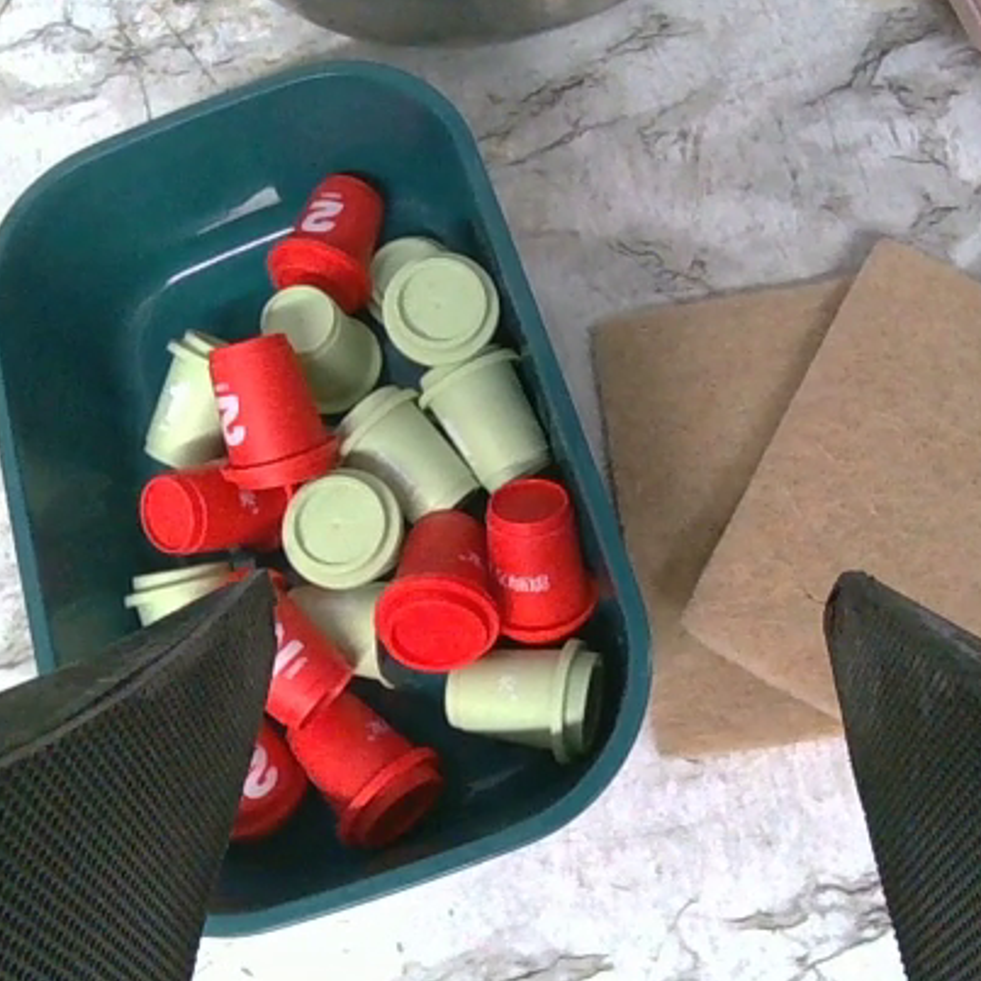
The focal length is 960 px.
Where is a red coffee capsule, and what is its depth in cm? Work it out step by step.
Location: (439, 617)
Endpoints: (419, 522), (447, 670)
Apparent size = √((447 - 419)² + (670 - 522)²) = 151 px
True size ≈ 4.6 cm
Depth = focal length · true size / apparent size = 960 · 4.6 / 151 = 29.2 cm
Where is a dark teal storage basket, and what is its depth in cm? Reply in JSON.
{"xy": [139, 239], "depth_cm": 33.7}
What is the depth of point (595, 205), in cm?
35.0
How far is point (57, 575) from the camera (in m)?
0.277
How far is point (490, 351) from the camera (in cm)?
30.3
